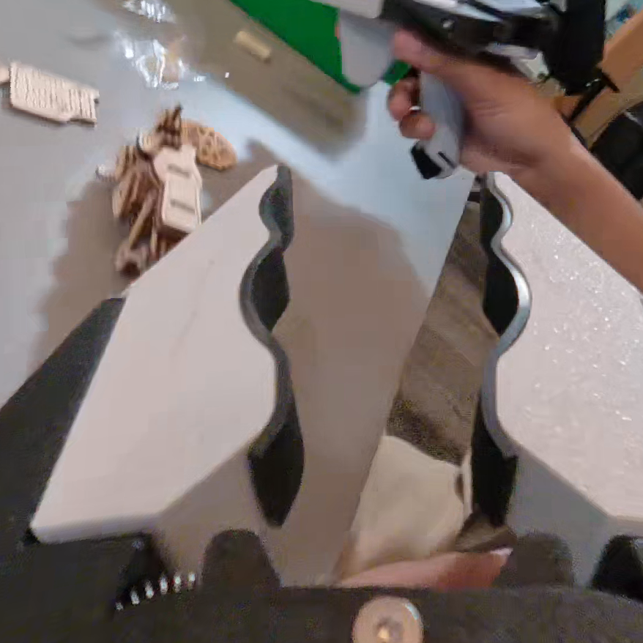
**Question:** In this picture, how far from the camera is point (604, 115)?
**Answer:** 257.7 centimeters

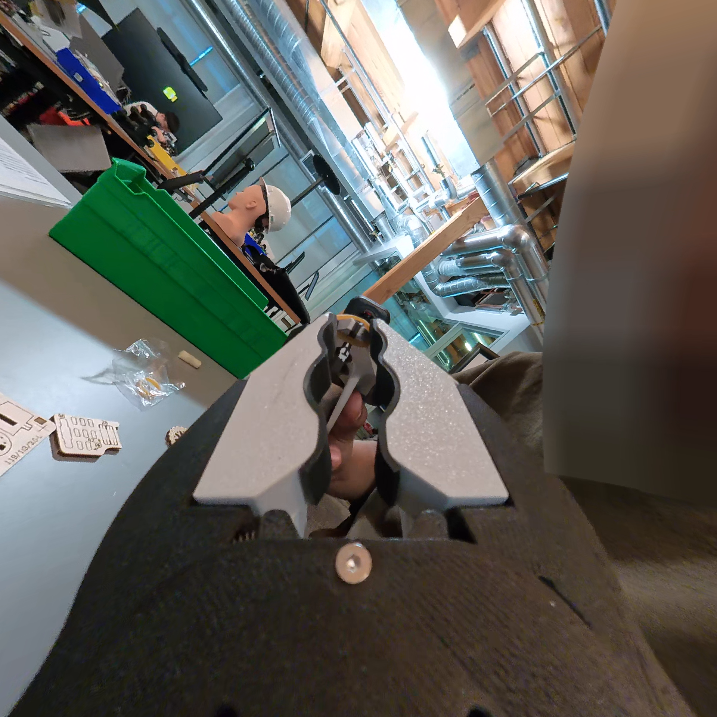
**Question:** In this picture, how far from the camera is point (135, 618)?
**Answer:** 4.4 centimeters

